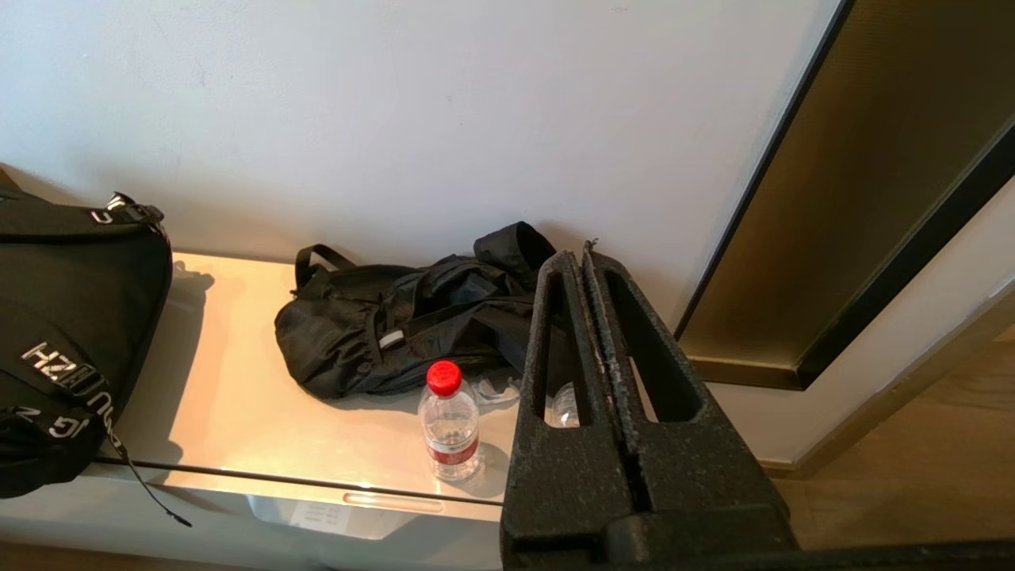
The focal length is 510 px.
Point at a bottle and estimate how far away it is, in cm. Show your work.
Location: (449, 411)
Endpoints: (422, 426), (478, 413)
Size in the image = sqrt((478 - 422)^2 + (426 - 413)^2) = 57 px
True size ≈ 6.1 cm
Depth = focal length * true size / size in the image = 510 * 6.1 / 57 = 54.6 cm
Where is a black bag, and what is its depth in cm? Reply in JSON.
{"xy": [86, 256], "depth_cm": 65.0}
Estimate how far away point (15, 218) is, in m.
0.626
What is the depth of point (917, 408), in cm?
187.6
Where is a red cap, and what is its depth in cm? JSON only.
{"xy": [446, 373], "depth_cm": 51.3}
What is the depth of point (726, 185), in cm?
71.8
